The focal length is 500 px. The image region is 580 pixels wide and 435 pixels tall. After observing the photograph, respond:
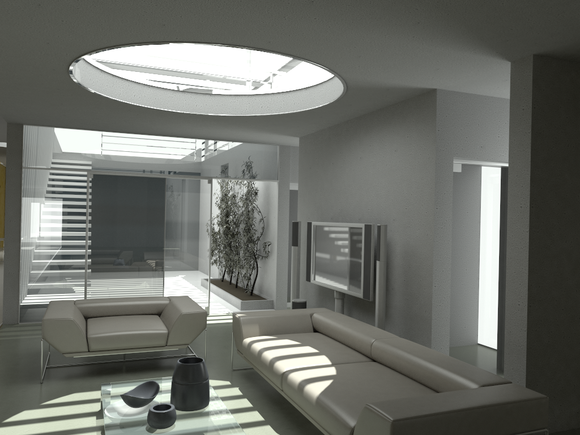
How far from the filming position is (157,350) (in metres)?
4.80

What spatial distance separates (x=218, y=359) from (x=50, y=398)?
5.62 feet

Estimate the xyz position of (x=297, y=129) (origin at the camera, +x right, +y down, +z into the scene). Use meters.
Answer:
(0.10, -1.18, 6.78)

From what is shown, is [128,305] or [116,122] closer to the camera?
[128,305]

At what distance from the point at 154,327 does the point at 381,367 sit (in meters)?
2.32

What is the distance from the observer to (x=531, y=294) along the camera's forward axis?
355 cm

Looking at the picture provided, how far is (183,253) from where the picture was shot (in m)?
7.58

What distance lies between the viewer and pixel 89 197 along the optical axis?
7079 millimetres

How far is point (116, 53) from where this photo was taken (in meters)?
4.57

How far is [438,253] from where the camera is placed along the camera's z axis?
4522mm

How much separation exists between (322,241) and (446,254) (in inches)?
73.6

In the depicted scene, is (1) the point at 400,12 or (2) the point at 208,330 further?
(2) the point at 208,330

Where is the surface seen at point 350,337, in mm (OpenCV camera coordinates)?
(507, 1011, 4218)

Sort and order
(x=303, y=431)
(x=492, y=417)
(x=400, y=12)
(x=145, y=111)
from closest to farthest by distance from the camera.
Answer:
(x=492, y=417)
(x=400, y=12)
(x=303, y=431)
(x=145, y=111)

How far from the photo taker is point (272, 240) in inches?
330

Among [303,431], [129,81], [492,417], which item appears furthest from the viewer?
[129,81]

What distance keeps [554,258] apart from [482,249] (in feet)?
4.27

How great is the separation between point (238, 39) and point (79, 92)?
7.68 feet

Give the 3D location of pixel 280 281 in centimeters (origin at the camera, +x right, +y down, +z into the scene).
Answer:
(-15, 105, 822)

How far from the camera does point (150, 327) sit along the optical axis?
4.88m

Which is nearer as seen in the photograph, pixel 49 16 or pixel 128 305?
pixel 49 16

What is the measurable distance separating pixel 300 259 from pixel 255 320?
261 cm

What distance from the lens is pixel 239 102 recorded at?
5858 mm
